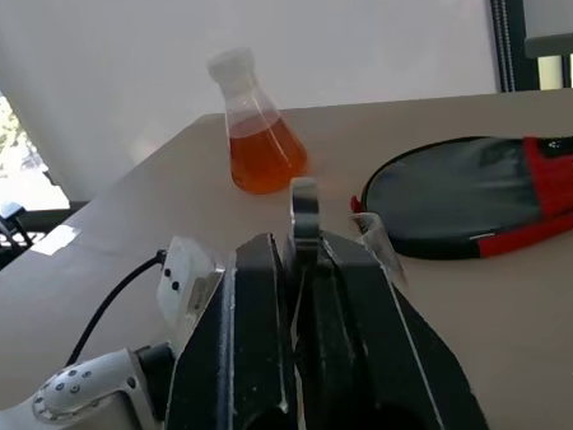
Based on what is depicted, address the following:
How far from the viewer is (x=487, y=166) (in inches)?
19.74

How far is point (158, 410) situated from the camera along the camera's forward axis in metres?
0.296

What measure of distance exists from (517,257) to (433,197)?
0.101 m

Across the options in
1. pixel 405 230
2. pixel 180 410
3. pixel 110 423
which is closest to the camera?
pixel 180 410

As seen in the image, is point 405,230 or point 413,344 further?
point 405,230

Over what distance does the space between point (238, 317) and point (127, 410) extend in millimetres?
255

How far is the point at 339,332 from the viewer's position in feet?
0.220

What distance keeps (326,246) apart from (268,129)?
1.702 ft

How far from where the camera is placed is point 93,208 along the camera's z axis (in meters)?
0.769

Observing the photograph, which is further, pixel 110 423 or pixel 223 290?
pixel 110 423

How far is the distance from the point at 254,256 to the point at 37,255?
709 mm

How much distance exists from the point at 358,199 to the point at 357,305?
1.589 ft

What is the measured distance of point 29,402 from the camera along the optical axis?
0.283 meters

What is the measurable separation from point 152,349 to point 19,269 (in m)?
0.472

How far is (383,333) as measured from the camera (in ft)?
0.213

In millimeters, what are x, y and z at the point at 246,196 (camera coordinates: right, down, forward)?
(-51, -24, 629)

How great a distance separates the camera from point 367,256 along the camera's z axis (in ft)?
0.266

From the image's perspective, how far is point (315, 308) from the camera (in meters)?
0.071

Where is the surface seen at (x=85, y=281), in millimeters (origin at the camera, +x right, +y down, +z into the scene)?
(-240, 80, 583)

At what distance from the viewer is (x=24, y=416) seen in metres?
0.272

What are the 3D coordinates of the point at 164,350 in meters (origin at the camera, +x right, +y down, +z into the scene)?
(-0.075, 0.084, 0.306)

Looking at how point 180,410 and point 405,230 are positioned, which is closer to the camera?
point 180,410

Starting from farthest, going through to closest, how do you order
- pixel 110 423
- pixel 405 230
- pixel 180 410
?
pixel 405 230 > pixel 110 423 > pixel 180 410
